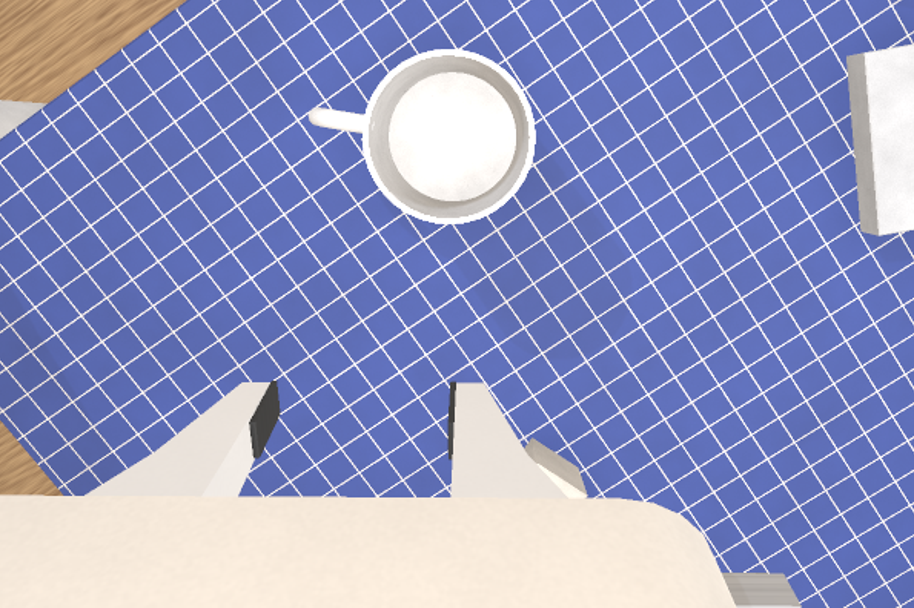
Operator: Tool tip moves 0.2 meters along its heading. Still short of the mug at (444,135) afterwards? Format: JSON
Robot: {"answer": true}
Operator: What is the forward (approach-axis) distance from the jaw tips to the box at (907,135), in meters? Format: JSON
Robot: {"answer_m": 0.297}
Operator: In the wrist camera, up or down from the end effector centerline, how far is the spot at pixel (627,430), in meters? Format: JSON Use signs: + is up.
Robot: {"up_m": -0.205}
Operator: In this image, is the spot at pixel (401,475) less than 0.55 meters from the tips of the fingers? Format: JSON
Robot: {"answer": true}
